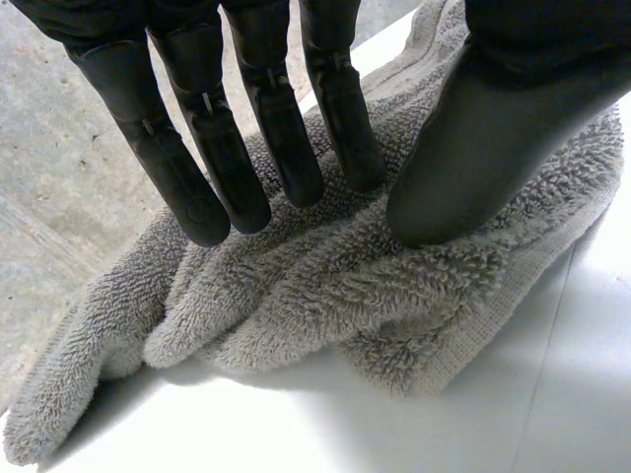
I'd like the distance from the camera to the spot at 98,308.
0.194 meters
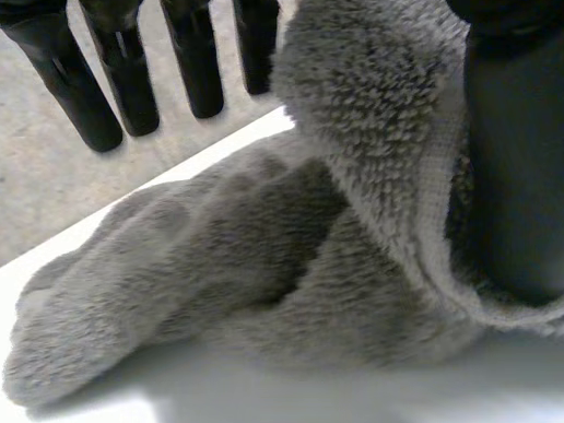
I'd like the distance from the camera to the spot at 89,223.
0.571 meters
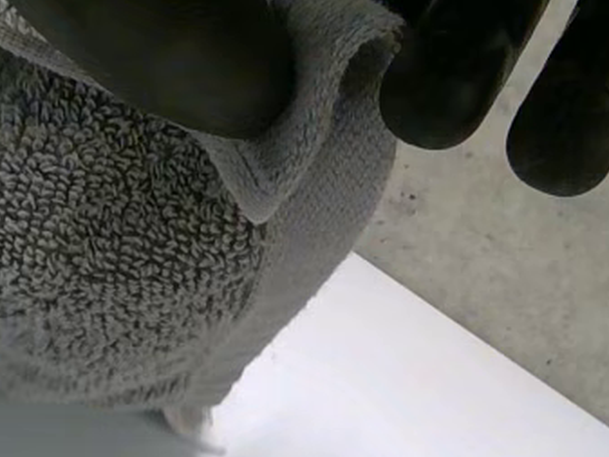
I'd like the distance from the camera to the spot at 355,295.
0.605 meters
